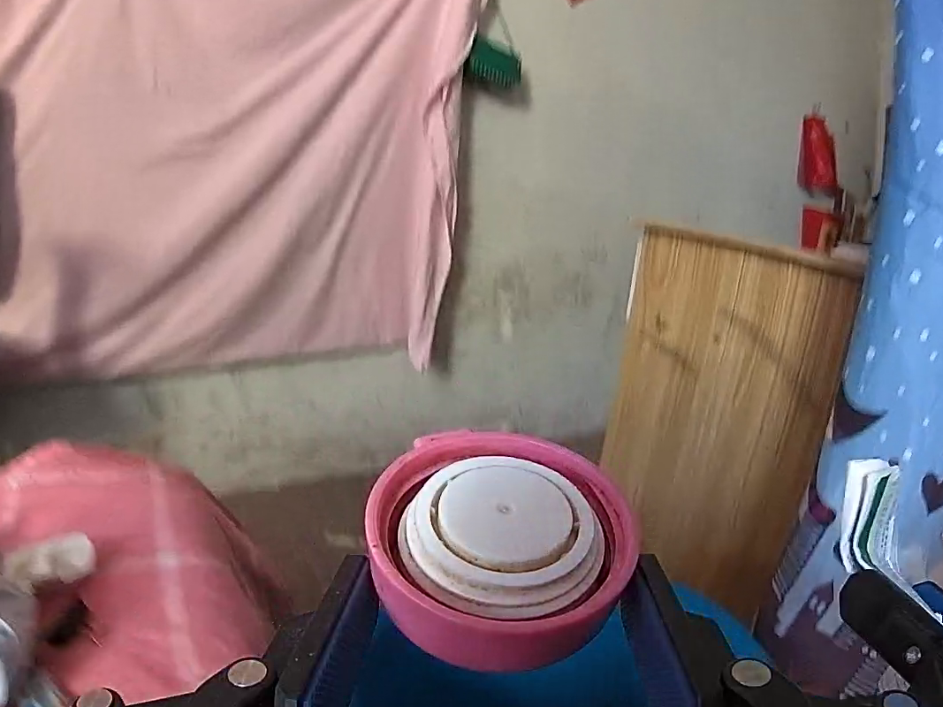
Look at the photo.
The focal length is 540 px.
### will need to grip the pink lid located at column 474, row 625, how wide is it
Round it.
About 0.05 m

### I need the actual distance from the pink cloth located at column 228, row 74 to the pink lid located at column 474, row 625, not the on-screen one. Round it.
About 1.19 m

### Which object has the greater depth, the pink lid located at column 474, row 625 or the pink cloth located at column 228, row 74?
The pink cloth

